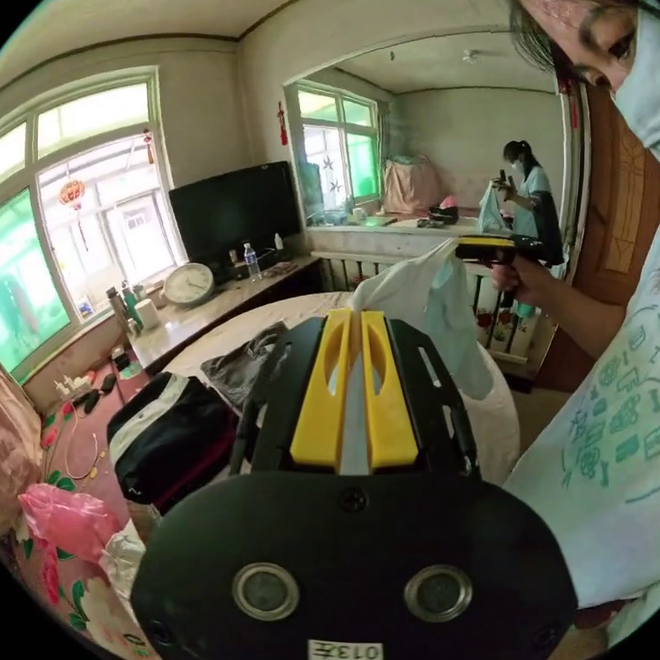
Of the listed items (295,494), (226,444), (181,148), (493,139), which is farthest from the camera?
(493,139)

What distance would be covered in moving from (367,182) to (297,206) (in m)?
2.105

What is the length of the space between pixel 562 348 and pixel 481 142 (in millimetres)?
3371

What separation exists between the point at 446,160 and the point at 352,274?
310.9cm

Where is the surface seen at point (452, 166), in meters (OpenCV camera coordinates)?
(1.865, -2.553, 2.924)

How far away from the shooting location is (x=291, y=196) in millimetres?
1551

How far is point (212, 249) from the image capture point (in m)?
1.484

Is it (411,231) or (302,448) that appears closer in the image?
(302,448)

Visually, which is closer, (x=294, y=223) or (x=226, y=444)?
(x=226, y=444)

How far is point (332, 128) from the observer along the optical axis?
225.9 centimetres

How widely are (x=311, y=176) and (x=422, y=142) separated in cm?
274.3

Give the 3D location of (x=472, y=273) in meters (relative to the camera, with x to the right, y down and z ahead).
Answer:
(0.724, -0.284, 1.071)

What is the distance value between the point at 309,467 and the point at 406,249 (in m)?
1.411

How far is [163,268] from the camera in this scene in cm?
156.4

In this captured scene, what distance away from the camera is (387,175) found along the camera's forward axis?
9.820ft

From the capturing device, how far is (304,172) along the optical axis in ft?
5.023

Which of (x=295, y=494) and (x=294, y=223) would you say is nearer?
(x=295, y=494)

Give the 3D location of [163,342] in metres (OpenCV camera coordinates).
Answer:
(-0.825, 0.075, 1.047)

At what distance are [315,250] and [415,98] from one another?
11.180ft

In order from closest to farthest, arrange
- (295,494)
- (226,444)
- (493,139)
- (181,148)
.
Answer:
1. (295,494)
2. (226,444)
3. (181,148)
4. (493,139)

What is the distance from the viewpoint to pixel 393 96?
8.767 ft

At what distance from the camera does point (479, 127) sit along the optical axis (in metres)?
2.305

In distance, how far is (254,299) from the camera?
1300 mm
